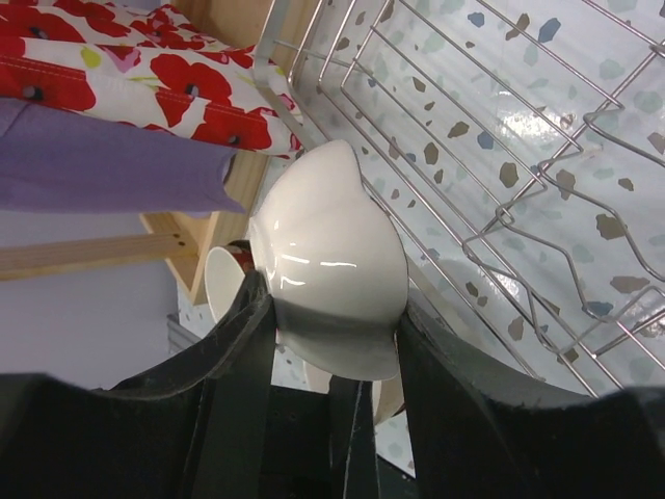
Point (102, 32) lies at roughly 31.3 centimeters from the camera.
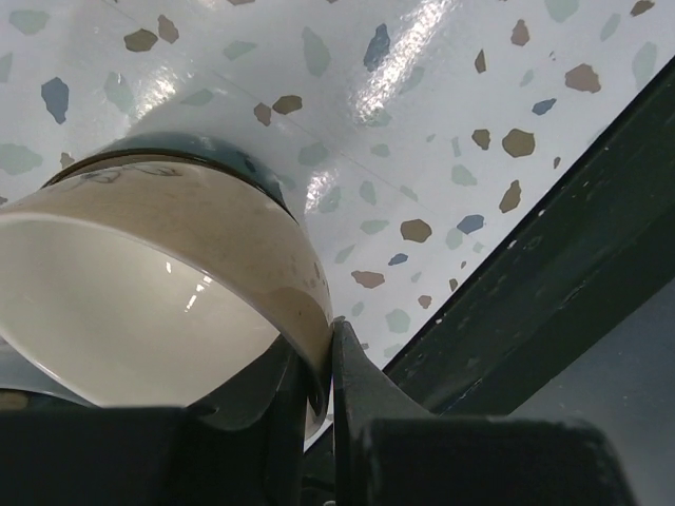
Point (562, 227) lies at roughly 24.0 centimeters from the camera.
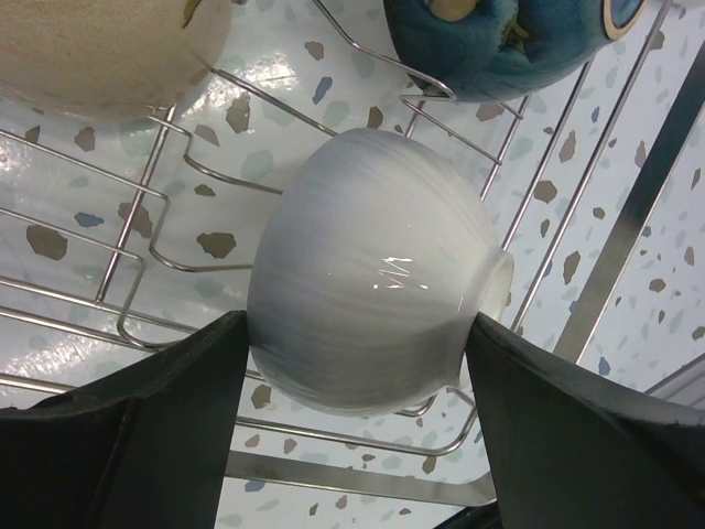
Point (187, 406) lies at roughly 9.6 centimeters from the camera.
